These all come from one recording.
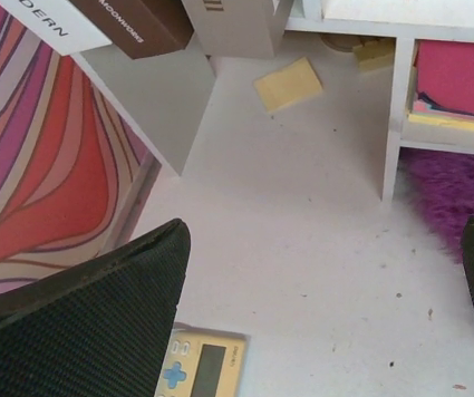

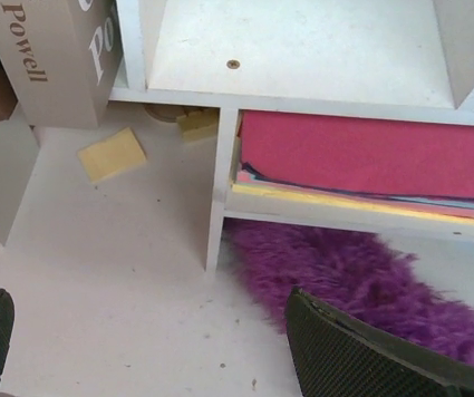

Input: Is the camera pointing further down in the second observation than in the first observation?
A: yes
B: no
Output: B
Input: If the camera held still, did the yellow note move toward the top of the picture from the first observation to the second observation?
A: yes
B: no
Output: B
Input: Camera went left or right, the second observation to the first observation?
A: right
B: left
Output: B
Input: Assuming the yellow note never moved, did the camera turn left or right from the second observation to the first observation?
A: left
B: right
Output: A
